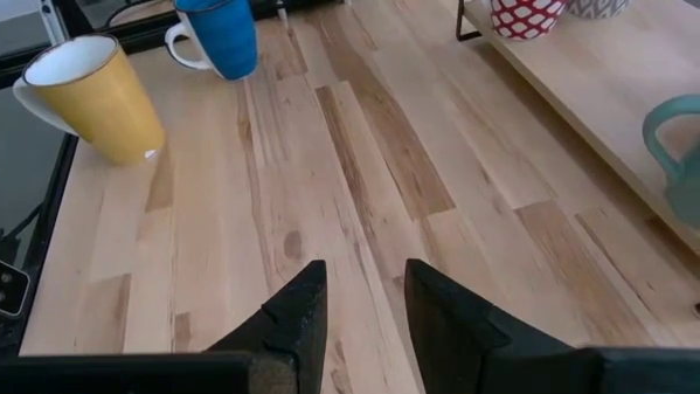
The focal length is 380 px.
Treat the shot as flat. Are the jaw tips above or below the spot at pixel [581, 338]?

above

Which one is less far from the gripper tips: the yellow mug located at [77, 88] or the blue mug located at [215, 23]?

yellow mug

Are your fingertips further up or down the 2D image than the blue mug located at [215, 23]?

down

